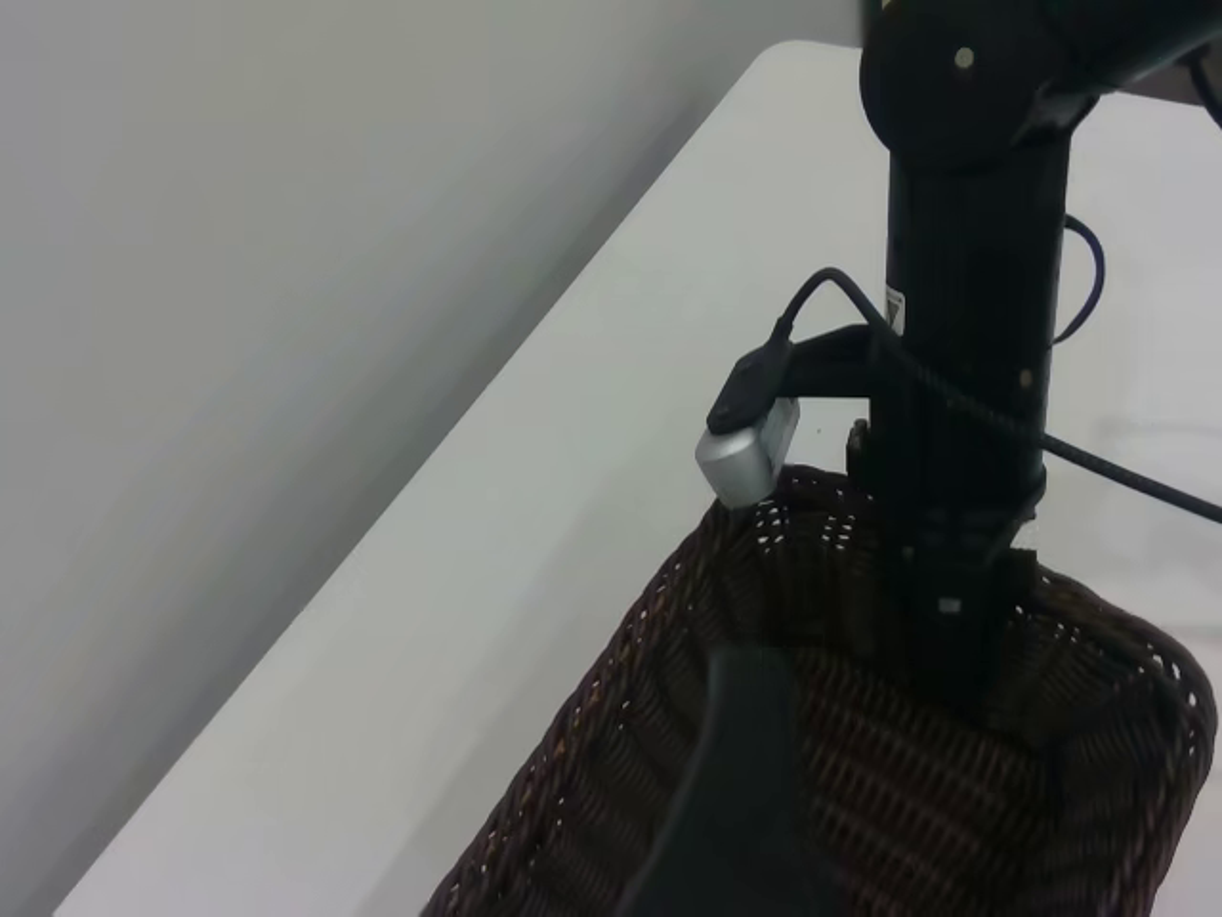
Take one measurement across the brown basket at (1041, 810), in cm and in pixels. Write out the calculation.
True size ≈ 18.2 cm
Edges: (820, 472), (820, 849)
Size in pixels = 849 - 472 = 377 px
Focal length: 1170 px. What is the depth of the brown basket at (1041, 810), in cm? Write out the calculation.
Depth = focal length × true size / size in pixels = 1170 × 18.2 / 377 = 56.5 cm
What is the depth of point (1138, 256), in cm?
72.0
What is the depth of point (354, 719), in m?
0.689
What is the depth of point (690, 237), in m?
0.825
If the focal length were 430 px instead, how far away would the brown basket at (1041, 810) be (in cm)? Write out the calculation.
Depth = focal length × true size / size in pixels = 430 × 18.2 / 377 = 20.8 cm
